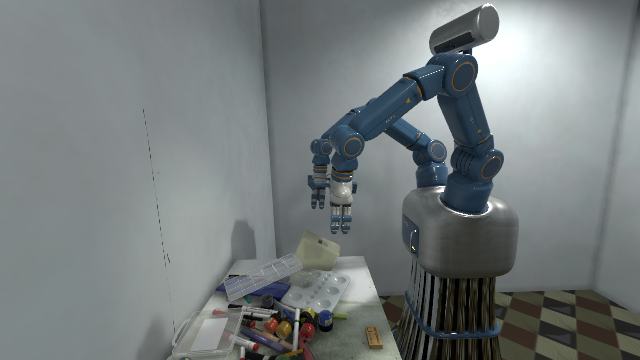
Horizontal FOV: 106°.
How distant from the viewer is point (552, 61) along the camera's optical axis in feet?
5.416

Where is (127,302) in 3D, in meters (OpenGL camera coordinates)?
(-0.354, -0.225, -0.452)

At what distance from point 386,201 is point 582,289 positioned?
1.726 metres

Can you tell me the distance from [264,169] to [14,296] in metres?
1.311

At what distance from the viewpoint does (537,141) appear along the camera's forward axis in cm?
173.9

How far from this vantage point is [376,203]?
5.950 feet

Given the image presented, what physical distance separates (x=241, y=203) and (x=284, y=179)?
69.0cm

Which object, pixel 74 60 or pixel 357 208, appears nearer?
pixel 74 60

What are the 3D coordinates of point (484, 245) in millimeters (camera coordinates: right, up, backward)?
(570, -227, -851)

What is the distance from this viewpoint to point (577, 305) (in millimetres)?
1758

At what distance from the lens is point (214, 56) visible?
870 millimetres

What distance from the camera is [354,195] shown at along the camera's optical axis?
1.804 m

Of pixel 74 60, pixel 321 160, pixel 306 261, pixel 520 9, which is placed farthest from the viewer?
pixel 520 9

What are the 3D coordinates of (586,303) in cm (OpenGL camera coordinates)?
(192.7, -89.3, -177.5)

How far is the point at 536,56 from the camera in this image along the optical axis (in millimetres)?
1645

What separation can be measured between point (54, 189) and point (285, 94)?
1483 mm

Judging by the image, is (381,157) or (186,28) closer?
(186,28)

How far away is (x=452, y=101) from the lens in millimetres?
632

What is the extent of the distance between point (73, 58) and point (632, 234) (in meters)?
2.853

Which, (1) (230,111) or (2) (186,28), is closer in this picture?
(2) (186,28)

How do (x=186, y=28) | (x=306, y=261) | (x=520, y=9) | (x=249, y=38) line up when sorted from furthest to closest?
(x=520, y=9) → (x=249, y=38) → (x=306, y=261) → (x=186, y=28)

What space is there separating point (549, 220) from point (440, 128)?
110.0 centimetres

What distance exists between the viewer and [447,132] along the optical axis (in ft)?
5.670
